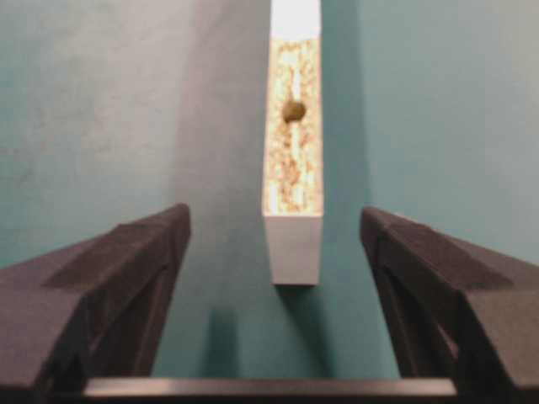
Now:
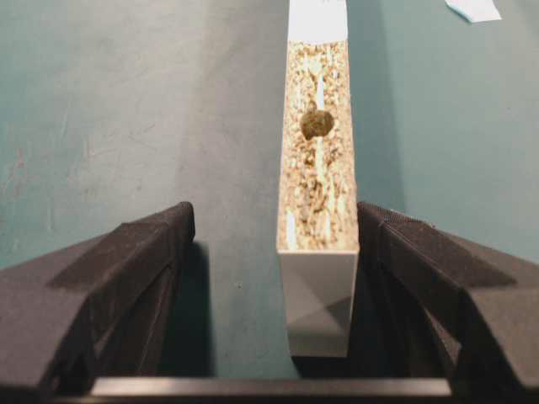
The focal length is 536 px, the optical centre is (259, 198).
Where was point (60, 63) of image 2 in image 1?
[64, 26]
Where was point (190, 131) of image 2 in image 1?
[188, 94]
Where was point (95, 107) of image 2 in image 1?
[101, 70]
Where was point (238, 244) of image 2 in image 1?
[233, 195]
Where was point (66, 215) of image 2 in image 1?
[86, 170]
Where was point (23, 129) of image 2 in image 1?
[38, 91]
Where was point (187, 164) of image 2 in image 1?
[187, 125]
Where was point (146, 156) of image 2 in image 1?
[151, 118]
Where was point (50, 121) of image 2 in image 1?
[61, 84]
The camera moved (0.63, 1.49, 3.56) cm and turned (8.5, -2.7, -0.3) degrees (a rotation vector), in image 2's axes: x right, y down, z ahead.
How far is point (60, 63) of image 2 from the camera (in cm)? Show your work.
Match in image 1: (64, 26)
Lens distortion: small
With the camera's turn undone = (64, 26) rotated by (-8.5, 2.7, 0.3) degrees = (99, 111)
Parallax in y = 111 − 63 = 48 px
Pixels from centre = 111 − 198 = -87 px
Depth = (focal length × move down − pixels from centre × move ahead) ÷ parallax = (536 × 1.49 − (-87) × 3.56) ÷ 48 = (798.64 − (-309.72)) ÷ 48 = 1108.36 ÷ 48 = 23.1 cm
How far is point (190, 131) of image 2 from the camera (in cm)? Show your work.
Match in image 1: (188, 94)
Lens distortion: small
With the camera's turn undone = (188, 94) rotated by (-8.5, 2.7, 0.3) degrees = (215, 175)
Parallax in y = 175 − 131 = 44 px
Pixels from centre = 175 − 198 = -23 px
Depth = (focal length × move down − pixels from centre × move ahead) ÷ parallax = (536 × 1.49 − (-23) × 3.56) ÷ 44 = (798.64 − (-81.88)) ÷ 44 = 880.52 ÷ 44 = 20.0 cm
